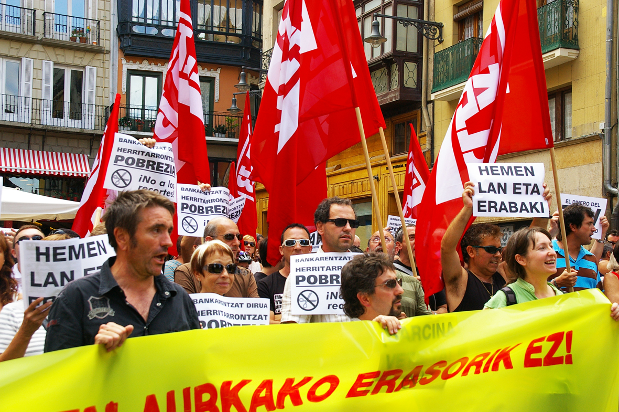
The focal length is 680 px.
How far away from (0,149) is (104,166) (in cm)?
2296

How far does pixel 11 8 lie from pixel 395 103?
1763 cm

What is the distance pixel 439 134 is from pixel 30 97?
18.0 meters

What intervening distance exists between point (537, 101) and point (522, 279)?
2.10 meters

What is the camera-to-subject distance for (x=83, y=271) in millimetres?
3705

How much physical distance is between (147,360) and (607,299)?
2.86 m

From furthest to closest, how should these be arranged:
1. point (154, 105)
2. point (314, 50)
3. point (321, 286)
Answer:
point (154, 105), point (314, 50), point (321, 286)

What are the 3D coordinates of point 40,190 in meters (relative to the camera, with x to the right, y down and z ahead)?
(-11.24, -0.63, 28.47)

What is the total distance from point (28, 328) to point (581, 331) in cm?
309

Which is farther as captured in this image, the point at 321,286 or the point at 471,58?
the point at 471,58

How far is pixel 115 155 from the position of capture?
6.08 metres

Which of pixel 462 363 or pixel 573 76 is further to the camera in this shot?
pixel 573 76

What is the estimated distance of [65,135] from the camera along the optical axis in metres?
29.5

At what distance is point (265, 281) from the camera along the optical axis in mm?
5844

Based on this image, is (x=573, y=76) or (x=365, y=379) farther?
(x=573, y=76)

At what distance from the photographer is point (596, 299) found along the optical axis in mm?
4211

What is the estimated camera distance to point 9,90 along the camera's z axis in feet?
94.8

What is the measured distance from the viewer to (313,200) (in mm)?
6121

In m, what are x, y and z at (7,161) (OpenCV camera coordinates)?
(-12.30, -1.82, 27.80)

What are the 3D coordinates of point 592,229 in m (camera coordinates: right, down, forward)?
(2.68, 0.22, 6.45)

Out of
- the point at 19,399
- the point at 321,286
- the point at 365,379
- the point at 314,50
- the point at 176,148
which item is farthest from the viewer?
the point at 176,148

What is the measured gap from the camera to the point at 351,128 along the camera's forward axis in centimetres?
578

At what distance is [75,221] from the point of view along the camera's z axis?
7.59 metres
